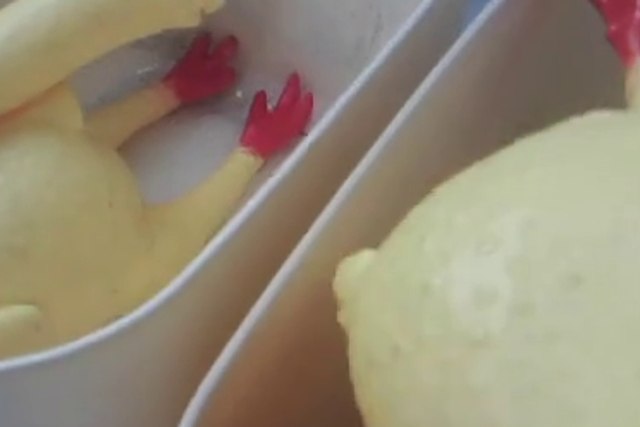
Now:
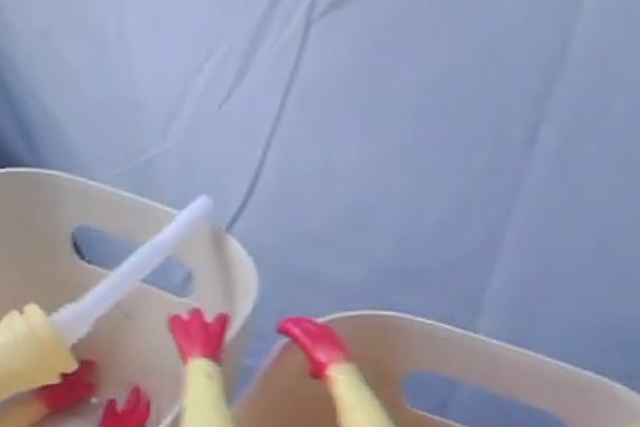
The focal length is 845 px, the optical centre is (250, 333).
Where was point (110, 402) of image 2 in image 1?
[259, 94]
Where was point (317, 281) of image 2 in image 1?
out of view
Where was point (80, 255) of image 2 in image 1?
out of view
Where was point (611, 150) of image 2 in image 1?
out of view
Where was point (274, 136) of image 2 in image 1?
out of view
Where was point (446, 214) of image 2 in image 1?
out of view
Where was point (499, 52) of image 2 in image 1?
out of view
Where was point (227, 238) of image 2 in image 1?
out of view
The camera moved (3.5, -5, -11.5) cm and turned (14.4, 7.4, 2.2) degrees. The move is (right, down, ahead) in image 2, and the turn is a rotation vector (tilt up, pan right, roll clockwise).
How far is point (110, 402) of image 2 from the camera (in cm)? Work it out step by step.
Same point in image 1: (259, 94)
Lens distortion: small
Corrected for the turn = (259, 94) rotated by (-14.4, -7.4, -2.2) degrees = (146, 314)
Shift in y = 314 - 402 = -88 px
Pixels from centre = 314 - 333 = -19 px
Depth = (focal length * move down - pixels from centre * move ahead) / shift = (845 * (-5) - (-19) * (-11.5)) / (-88) = (-4225 - 218.5) / (-88) = -4443.5 / (-88) = 50.5 cm
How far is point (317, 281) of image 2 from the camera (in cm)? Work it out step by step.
Same point in image 1: out of view, so can't triangulate
Depth ≈ 61.4 cm
